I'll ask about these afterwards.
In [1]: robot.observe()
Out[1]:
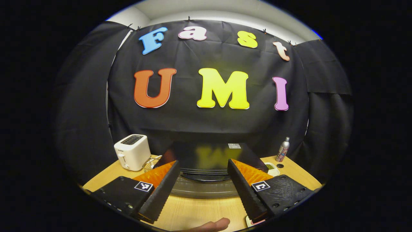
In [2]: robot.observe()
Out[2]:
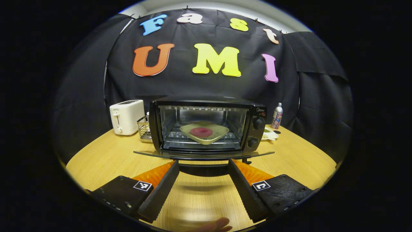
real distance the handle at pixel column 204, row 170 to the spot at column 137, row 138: 357 millimeters
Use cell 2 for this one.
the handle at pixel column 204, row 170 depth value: 138 millimeters
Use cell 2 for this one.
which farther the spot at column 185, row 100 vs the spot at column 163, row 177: the spot at column 185, row 100
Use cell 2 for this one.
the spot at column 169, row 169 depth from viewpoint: 111 millimeters
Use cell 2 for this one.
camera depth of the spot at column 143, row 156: 264 millimeters
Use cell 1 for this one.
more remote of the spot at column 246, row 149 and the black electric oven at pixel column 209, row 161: the spot at column 246, row 149
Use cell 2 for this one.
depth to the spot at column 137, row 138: 359 millimeters
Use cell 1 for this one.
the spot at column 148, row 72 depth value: 542 millimeters
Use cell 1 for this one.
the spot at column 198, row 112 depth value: 581 millimeters
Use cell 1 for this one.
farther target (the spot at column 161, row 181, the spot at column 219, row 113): the spot at column 219, row 113
